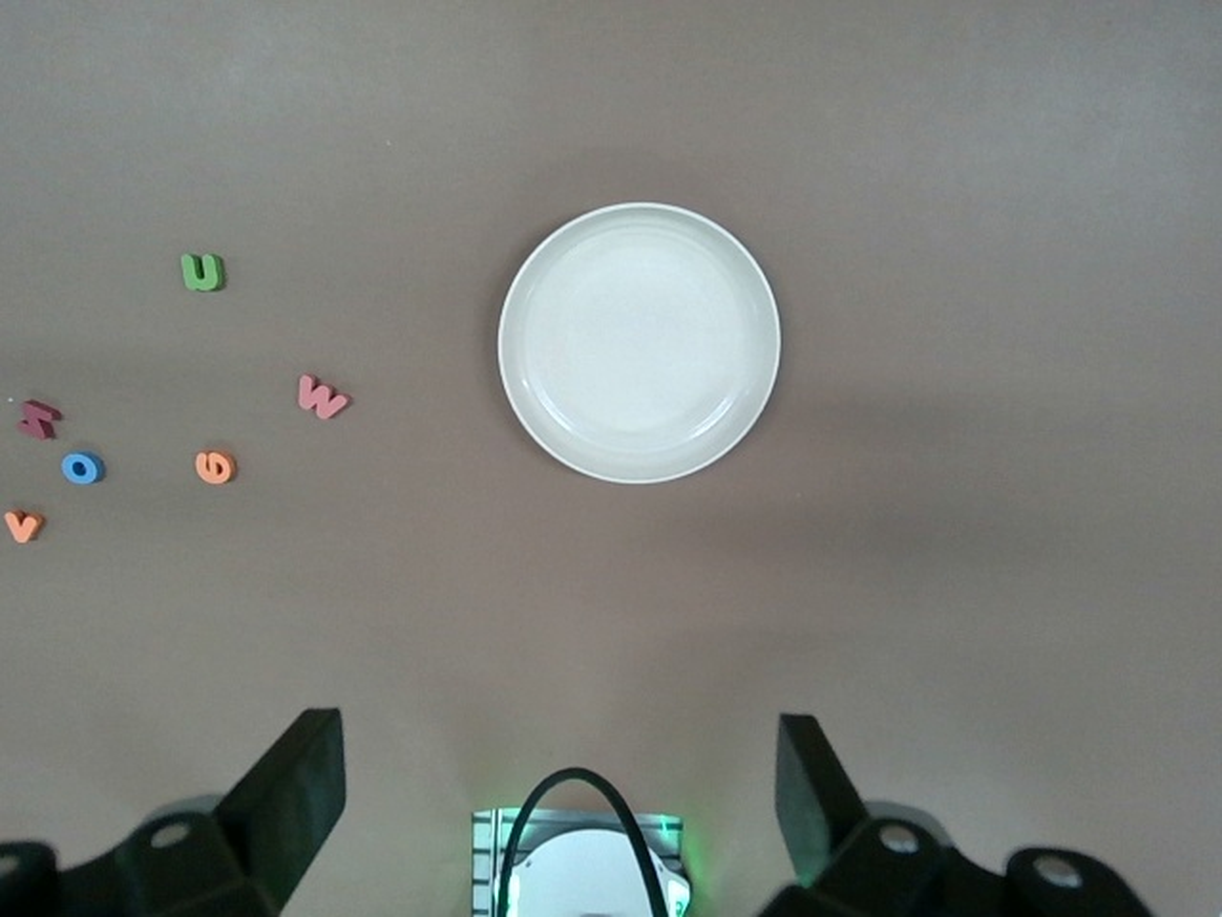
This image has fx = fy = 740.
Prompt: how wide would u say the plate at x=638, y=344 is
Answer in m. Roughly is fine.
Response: about 0.20 m

